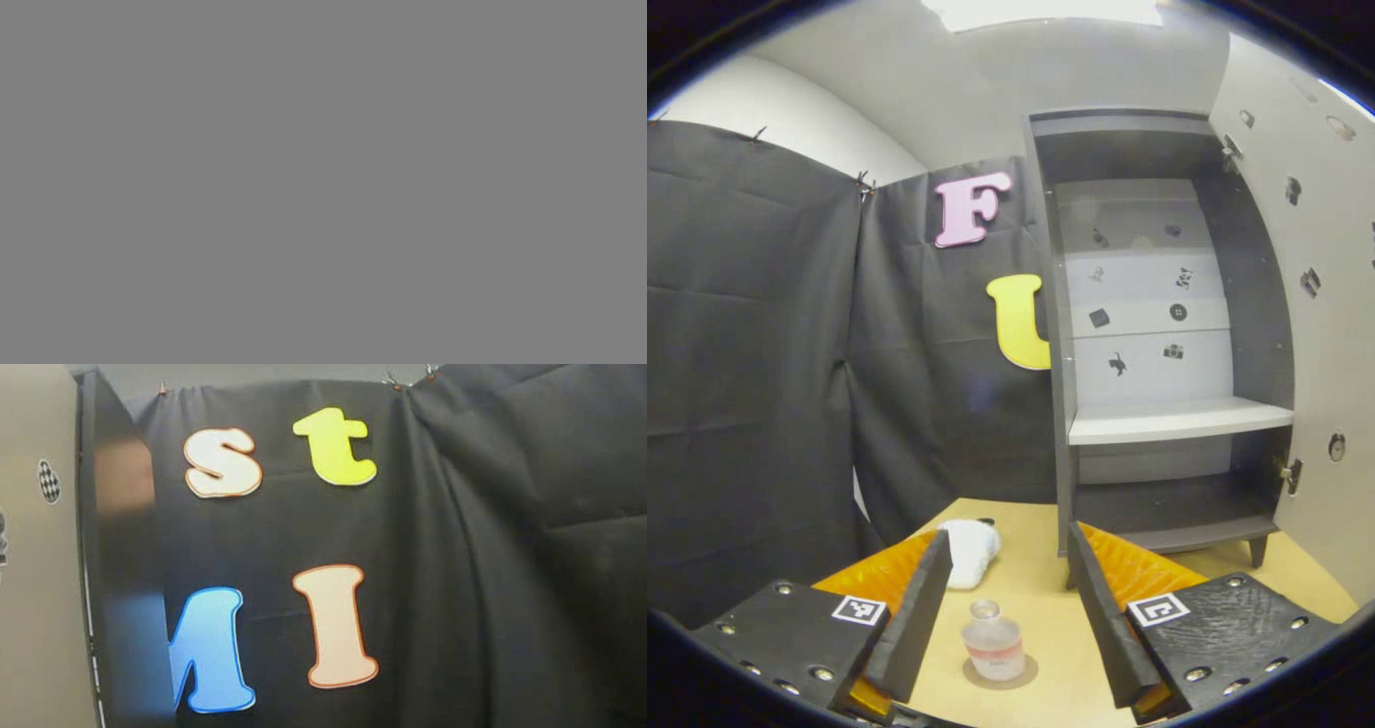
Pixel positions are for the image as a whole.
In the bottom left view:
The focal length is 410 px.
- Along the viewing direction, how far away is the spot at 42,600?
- ~0.233 meters
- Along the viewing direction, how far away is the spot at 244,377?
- ~1.044 meters
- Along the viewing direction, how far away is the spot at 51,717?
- ~0.204 meters
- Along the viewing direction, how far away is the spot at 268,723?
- ~0.717 meters
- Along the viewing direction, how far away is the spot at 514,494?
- ~0.731 meters
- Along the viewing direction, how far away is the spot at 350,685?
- ~0.771 meters
